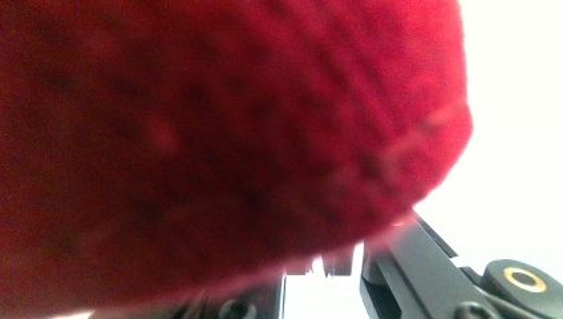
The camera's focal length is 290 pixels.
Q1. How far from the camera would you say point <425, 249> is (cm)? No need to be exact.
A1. 6

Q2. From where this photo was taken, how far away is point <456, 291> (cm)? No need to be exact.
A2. 5

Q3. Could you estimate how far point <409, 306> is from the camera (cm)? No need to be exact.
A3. 5

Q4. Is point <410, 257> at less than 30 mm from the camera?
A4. nope

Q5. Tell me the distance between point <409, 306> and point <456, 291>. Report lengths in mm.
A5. 8

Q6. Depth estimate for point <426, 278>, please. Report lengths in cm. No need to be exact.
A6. 5

